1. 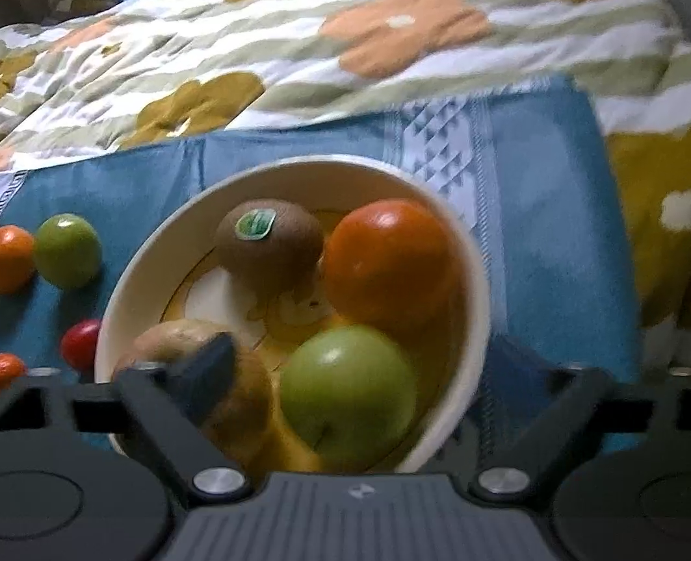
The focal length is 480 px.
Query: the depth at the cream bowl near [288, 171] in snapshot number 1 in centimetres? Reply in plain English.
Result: Estimated at 27.3 centimetres.
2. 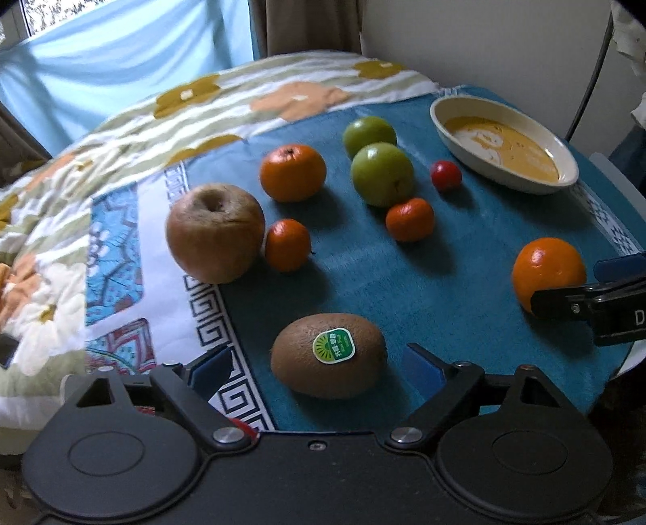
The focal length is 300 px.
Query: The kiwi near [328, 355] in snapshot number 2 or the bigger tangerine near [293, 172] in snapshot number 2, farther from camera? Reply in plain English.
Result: The bigger tangerine, I'd say.
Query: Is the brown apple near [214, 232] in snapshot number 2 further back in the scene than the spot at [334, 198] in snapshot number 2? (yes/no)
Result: No.
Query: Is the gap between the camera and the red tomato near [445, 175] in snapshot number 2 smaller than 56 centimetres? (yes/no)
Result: Yes.
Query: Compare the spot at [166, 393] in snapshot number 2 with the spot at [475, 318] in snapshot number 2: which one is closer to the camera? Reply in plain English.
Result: Looks like the spot at [166, 393] in snapshot number 2.
